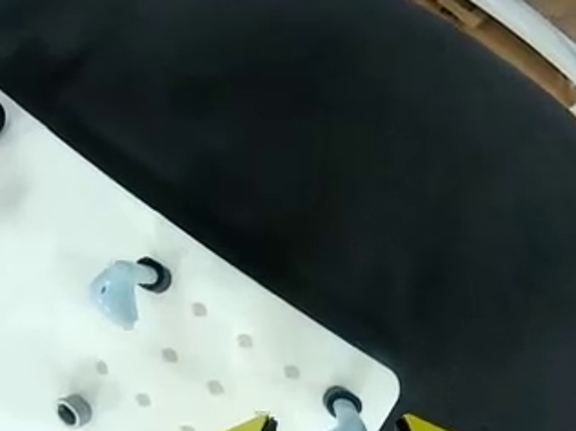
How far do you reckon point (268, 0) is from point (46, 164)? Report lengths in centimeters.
13.8
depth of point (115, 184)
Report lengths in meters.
0.145
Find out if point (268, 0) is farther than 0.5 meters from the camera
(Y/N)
N
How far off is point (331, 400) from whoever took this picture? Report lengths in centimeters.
12.1
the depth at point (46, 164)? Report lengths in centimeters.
14.5
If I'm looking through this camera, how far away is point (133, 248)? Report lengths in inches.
5.4
